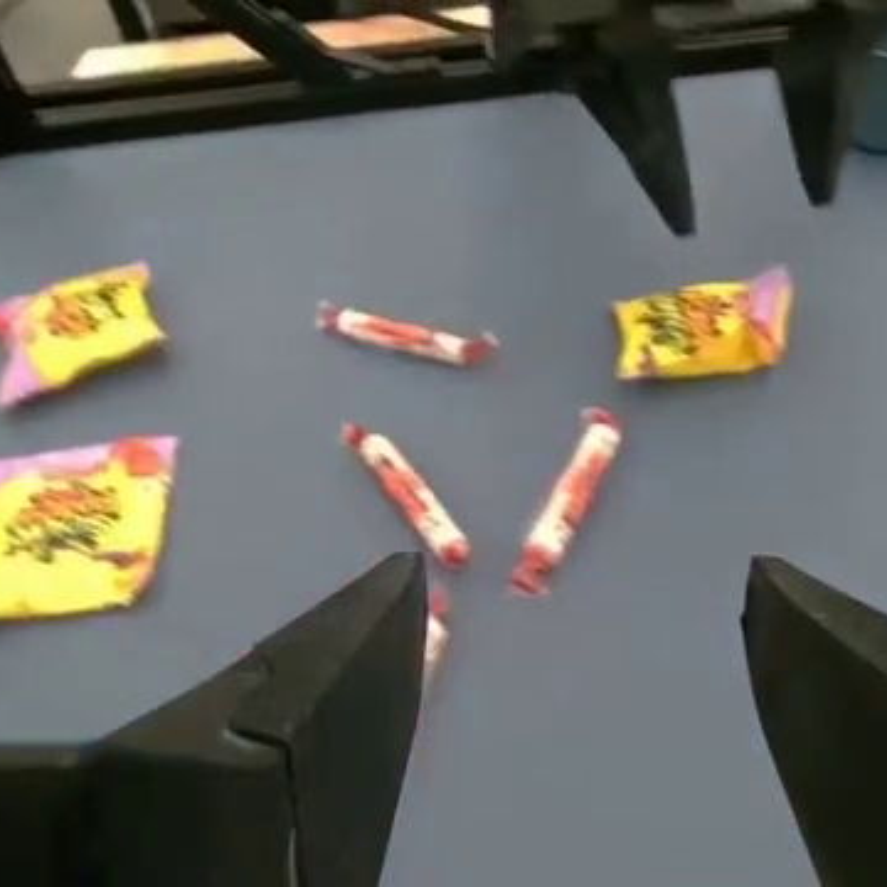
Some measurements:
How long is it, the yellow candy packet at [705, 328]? 0.073 m
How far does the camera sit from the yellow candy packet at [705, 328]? 0.332 m
